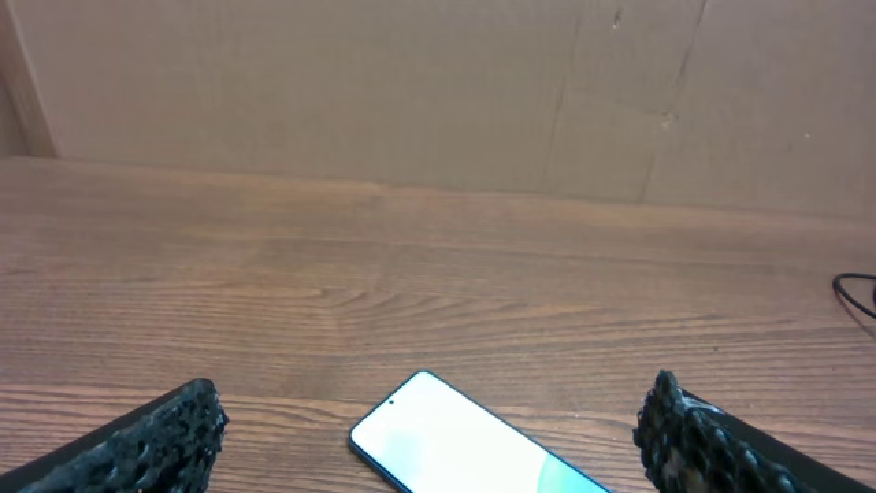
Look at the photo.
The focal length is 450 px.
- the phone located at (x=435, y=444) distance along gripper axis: 11.6 cm
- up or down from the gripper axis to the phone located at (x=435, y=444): down
